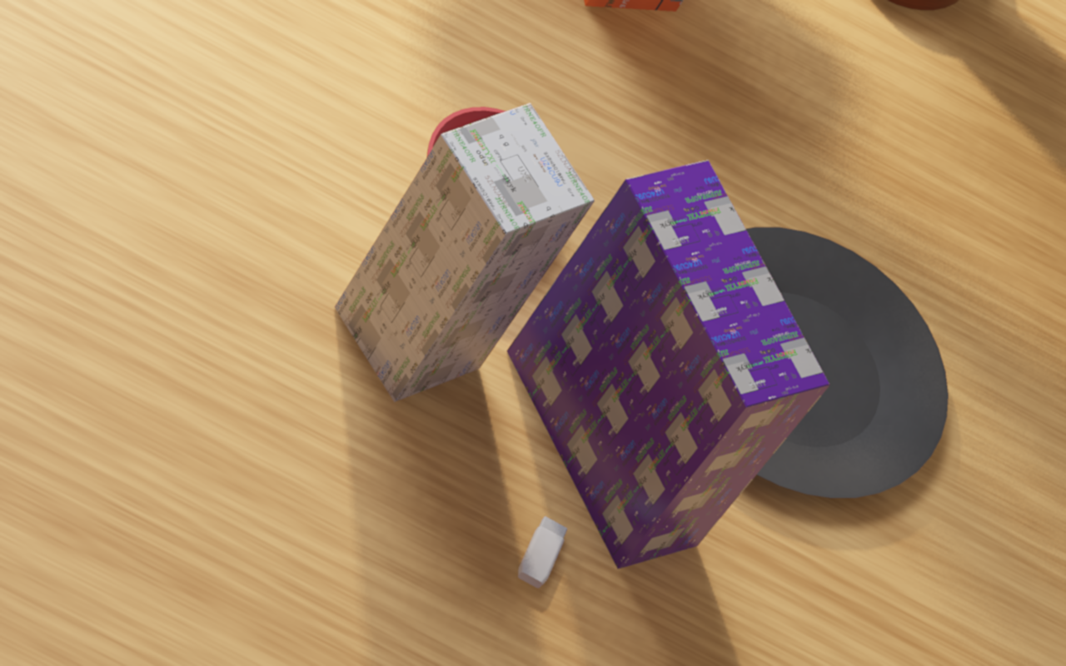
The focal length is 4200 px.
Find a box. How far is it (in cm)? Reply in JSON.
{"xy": [463, 250], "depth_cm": 258.4}
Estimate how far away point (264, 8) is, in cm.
283.2
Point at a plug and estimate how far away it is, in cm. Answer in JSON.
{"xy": [542, 553], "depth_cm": 267.0}
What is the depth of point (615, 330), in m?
2.638
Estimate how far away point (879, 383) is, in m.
2.851
